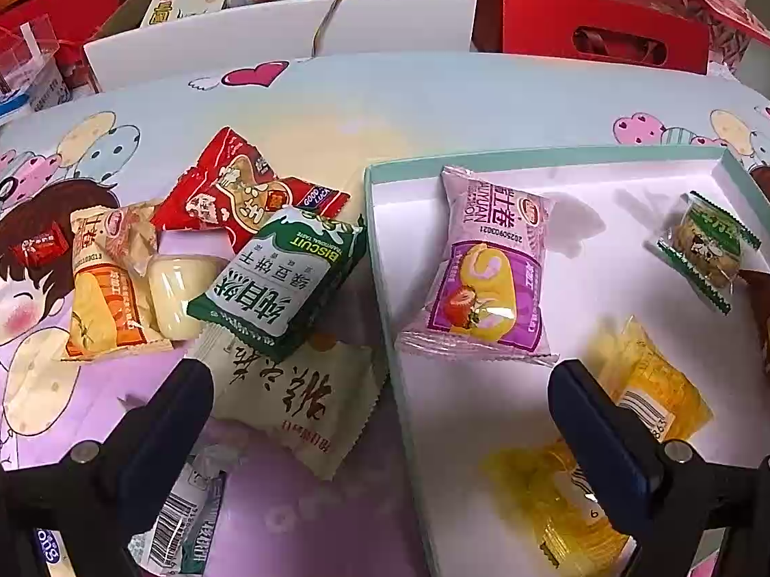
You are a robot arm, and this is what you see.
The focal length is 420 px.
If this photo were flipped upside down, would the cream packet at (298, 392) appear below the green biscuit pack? no
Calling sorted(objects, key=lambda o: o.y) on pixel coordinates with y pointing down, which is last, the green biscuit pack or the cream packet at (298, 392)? the cream packet
